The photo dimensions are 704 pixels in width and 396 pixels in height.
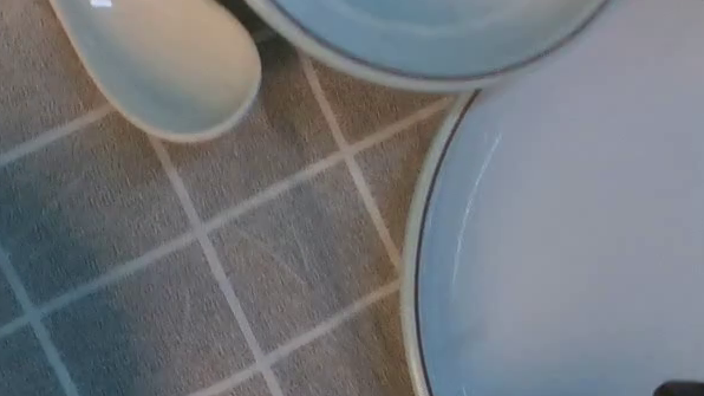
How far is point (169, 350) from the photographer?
0.280 meters

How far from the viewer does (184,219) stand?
0.919ft

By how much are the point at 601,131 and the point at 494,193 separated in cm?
3.9

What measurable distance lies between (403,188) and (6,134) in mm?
108

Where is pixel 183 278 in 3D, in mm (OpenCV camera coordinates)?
(-44, 21, 280)

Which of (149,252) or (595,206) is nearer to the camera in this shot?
(149,252)

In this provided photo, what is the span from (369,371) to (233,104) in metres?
0.086

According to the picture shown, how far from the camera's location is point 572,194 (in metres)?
0.306

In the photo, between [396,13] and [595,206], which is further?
[595,206]

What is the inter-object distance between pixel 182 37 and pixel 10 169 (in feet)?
0.181

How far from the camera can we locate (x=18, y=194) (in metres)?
0.268

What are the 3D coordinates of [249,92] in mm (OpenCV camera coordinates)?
(-25, -26, 262)

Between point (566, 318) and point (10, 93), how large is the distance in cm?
16.5

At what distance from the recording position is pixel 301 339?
11.44 inches

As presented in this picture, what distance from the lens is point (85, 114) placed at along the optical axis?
273mm

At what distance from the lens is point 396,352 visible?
0.984ft

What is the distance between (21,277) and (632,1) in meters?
0.184

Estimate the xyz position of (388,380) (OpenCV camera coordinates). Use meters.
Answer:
(0.010, 0.051, 0.299)

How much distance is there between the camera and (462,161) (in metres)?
0.291

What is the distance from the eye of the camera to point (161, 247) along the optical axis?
0.914 ft
